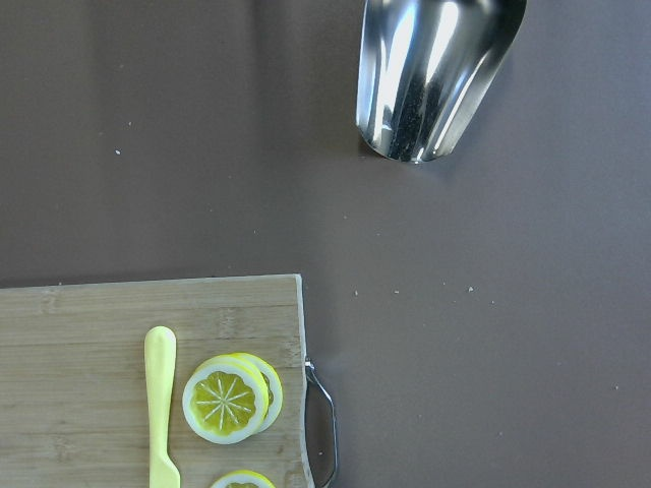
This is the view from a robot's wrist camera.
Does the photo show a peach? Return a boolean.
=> False
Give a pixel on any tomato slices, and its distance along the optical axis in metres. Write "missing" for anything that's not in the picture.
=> missing
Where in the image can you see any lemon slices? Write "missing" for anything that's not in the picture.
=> [226, 398]
